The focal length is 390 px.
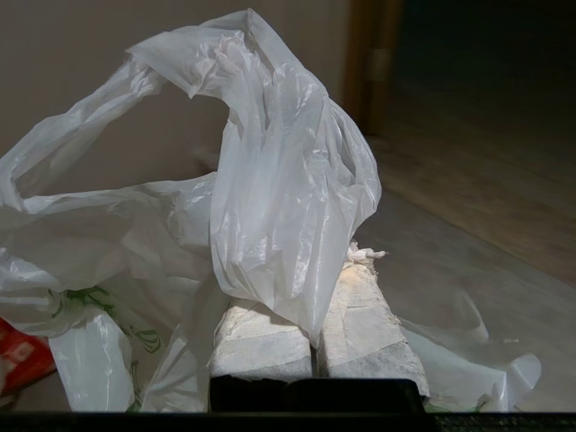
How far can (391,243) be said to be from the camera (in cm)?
106.6

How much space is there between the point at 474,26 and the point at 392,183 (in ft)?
4.803

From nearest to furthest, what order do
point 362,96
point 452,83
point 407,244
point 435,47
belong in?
point 407,244 → point 362,96 → point 452,83 → point 435,47

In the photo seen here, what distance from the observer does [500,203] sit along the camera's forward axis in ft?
3.826

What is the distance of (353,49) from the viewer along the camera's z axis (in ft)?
3.920

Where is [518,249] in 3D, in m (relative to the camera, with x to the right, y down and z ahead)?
(0.595, 0.087, 1.044)

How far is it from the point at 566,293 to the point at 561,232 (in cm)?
21.0

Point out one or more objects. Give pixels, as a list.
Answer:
- trash bag (164, 228)

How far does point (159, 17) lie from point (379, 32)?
674mm

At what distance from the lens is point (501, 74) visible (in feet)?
5.733

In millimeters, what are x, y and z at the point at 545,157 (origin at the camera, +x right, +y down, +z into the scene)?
(837, -191, 1320)

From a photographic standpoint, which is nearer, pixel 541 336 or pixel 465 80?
pixel 541 336

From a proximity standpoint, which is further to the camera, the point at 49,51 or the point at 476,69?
the point at 476,69

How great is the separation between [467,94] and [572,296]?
967mm

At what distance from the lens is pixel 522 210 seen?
45.04 inches

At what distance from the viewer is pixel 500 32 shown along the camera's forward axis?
2078 millimetres

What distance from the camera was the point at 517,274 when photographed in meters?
0.989

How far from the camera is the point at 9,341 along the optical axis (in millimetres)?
706
